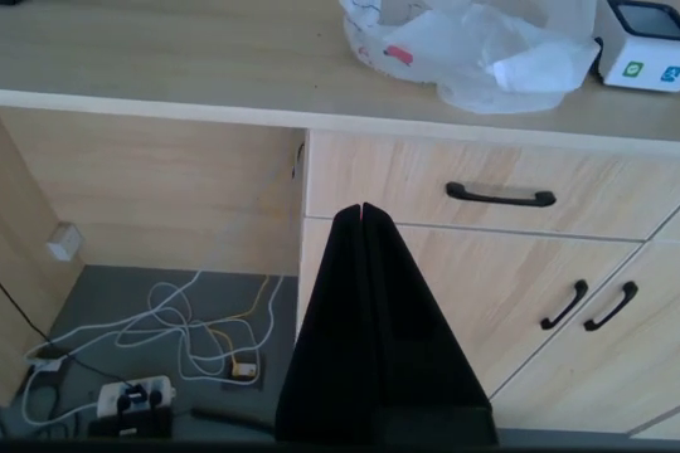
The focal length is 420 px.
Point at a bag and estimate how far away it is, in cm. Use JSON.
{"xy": [504, 52], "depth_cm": 32.3}
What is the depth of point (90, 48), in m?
0.457
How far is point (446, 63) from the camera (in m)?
0.366
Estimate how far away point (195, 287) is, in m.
1.310
